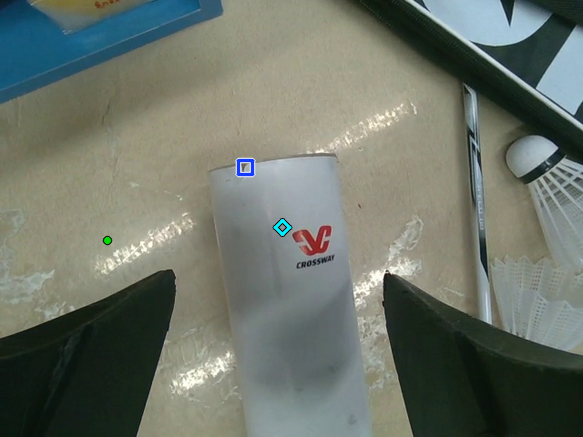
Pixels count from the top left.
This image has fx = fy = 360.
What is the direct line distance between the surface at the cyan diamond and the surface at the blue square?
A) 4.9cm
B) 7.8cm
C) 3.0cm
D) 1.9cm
C

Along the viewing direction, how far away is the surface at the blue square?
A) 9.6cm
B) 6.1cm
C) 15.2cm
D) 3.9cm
C

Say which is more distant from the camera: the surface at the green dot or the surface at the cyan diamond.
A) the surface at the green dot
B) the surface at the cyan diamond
A

